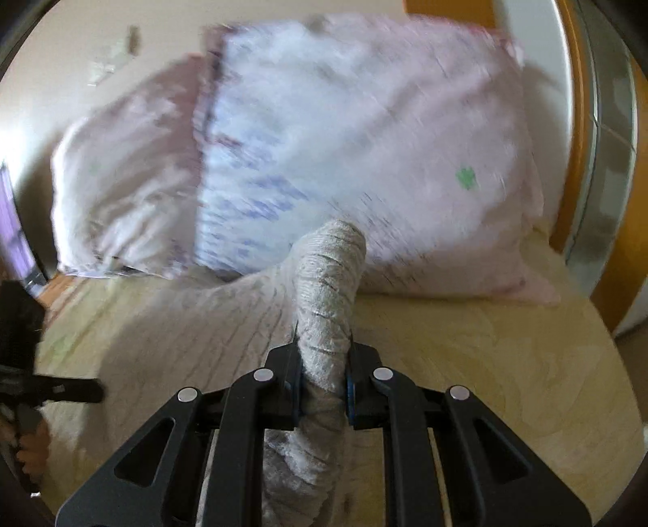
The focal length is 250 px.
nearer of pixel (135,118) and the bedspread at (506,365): the bedspread at (506,365)
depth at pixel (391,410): 6.2 cm
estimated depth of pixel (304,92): 21.9 cm
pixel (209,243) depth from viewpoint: 27.8 cm
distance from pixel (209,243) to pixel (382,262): 20.0 cm
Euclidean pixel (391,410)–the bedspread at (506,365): 18.3 cm
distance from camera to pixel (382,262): 23.4 cm
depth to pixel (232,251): 26.7 cm
